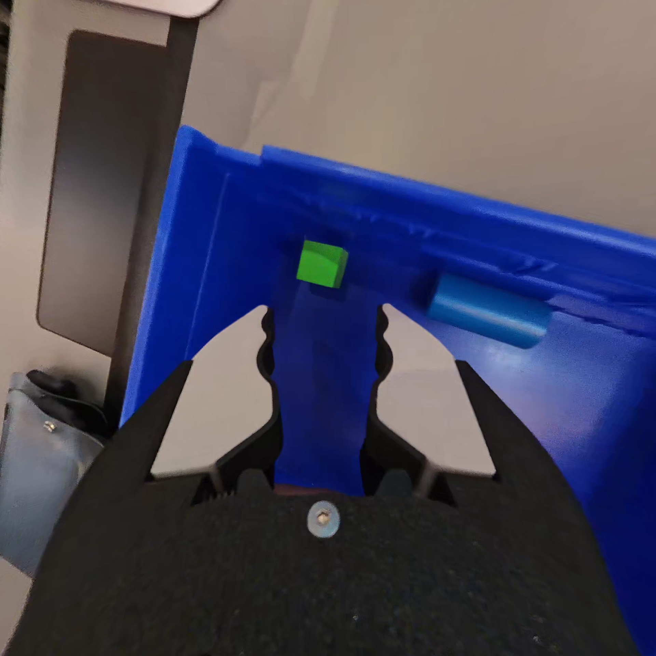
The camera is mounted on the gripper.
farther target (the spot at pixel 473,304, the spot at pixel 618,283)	The spot at pixel 473,304.
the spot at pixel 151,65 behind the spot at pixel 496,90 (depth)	1.8 inches.
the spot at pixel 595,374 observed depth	6.7 inches.
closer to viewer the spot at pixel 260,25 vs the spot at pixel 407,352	The spot at pixel 407,352.
